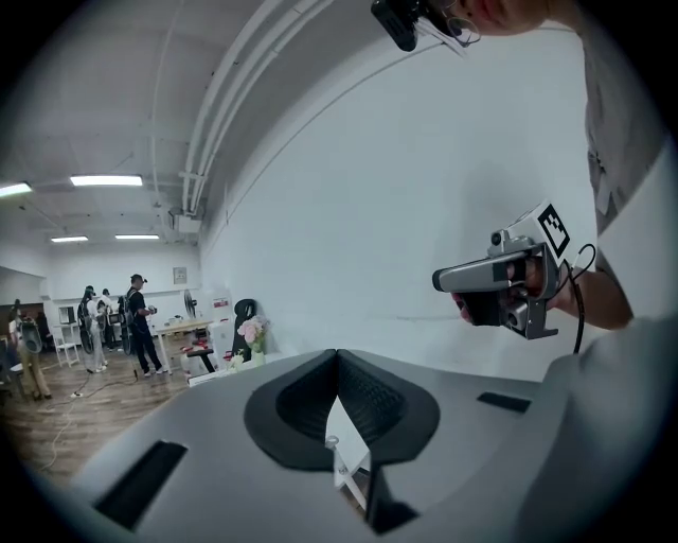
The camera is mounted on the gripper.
I'd like the distance from the camera to pixel column 229, row 264. Measure in inches. The camera sees pixel column 229, row 264 at a depth of 68.2 inches.
So is pixel column 234, row 302 further from the camera than 100 inches, would you say? No.
Need to know the nearer one: pixel column 326, row 151 or pixel column 446, row 219. Depth-wise, of pixel column 326, row 151 and pixel column 446, row 219, the nearer is pixel column 446, row 219.
